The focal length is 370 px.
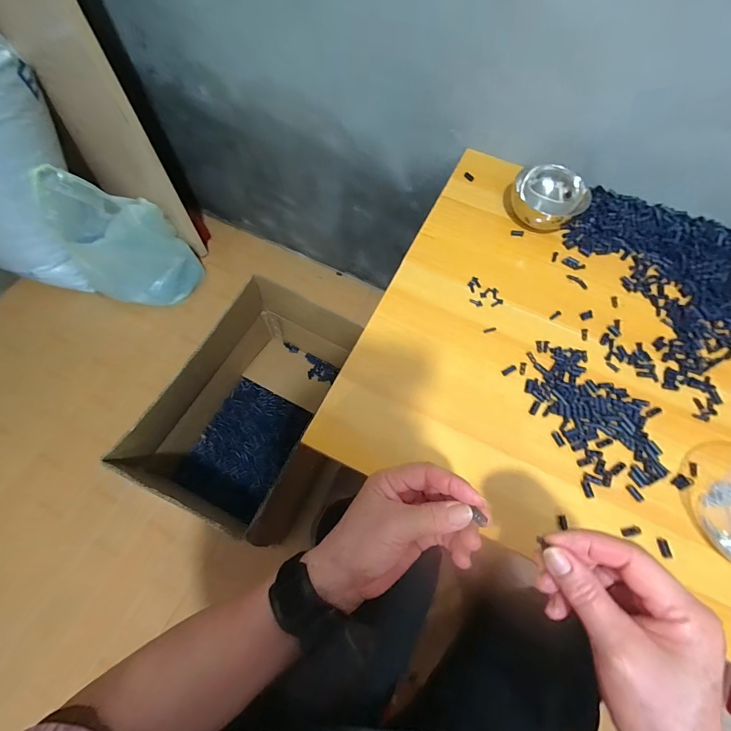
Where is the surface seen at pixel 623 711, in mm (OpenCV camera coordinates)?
(144, 194, 206)

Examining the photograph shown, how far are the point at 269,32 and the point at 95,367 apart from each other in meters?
0.808

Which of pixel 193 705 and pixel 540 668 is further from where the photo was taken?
pixel 540 668

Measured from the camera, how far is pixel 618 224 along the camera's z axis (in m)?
0.569

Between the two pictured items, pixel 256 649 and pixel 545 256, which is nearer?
pixel 256 649

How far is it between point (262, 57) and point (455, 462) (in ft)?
2.669

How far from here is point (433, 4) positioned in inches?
21.07

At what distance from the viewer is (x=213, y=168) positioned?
3.470 feet

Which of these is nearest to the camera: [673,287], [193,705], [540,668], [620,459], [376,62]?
[193,705]

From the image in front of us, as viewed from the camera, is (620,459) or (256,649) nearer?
(256,649)

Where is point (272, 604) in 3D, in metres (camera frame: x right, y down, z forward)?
(-0.072, 0.185, 0.284)

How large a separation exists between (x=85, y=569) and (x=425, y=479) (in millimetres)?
892

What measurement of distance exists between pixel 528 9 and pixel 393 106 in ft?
0.760

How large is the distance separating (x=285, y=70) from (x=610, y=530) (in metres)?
0.900

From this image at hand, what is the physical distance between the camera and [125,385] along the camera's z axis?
929 millimetres

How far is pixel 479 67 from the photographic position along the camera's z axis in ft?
1.888

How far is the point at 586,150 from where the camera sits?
608 mm

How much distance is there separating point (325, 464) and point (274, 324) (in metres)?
0.385

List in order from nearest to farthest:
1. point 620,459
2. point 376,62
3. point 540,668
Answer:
1. point 540,668
2. point 620,459
3. point 376,62

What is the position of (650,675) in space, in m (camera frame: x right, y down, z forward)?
(0.159, 0.172, 0.205)

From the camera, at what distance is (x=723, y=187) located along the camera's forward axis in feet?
1.797

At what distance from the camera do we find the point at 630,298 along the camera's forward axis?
52.7cm

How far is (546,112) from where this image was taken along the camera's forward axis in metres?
0.598
